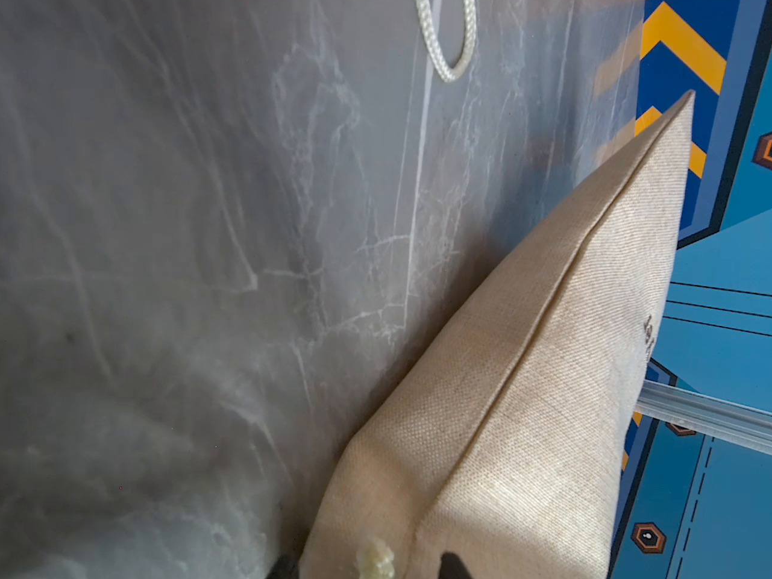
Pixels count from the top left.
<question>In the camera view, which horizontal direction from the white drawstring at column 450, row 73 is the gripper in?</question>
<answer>left</answer>
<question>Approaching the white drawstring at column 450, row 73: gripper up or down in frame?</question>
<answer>up</answer>
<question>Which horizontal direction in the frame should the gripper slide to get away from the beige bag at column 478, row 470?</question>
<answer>left</answer>
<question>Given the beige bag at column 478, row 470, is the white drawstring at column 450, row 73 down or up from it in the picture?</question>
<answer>up</answer>
